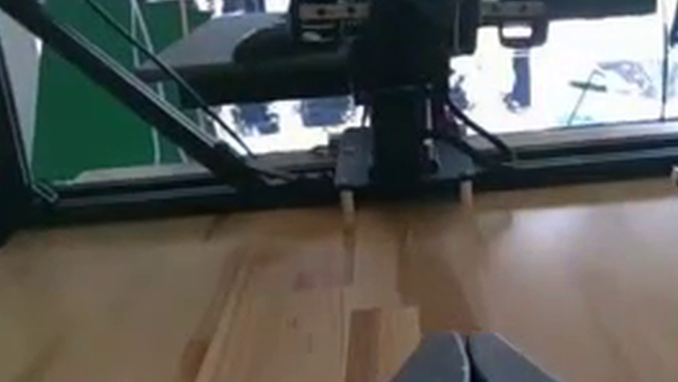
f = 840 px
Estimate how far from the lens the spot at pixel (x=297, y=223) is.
72.5 centimetres
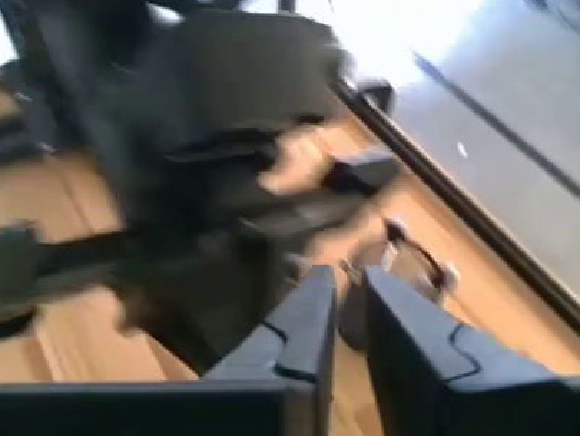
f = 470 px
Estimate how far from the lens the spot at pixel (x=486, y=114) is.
219.4 centimetres
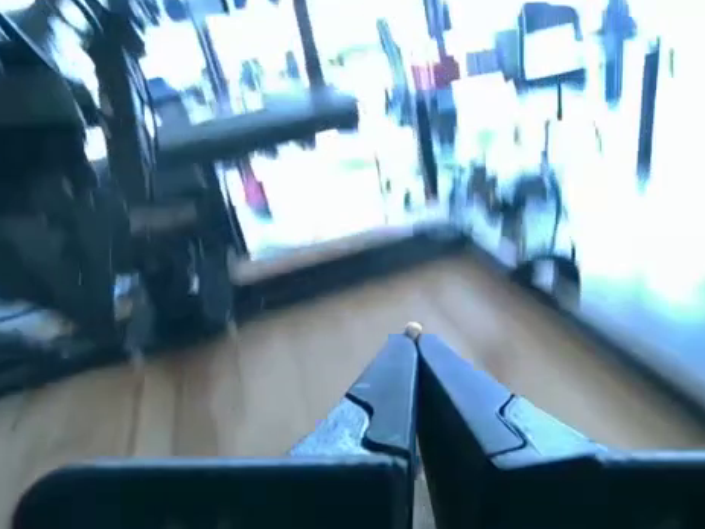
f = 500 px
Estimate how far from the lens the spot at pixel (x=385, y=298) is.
58.1 centimetres
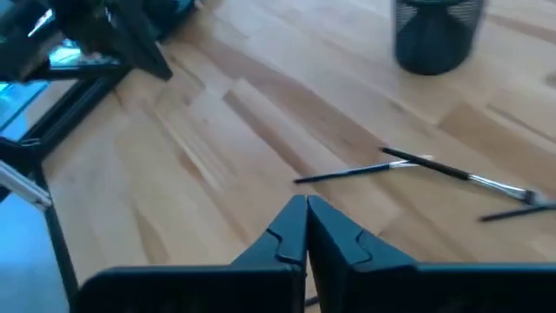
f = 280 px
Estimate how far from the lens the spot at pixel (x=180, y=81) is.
45.6 centimetres
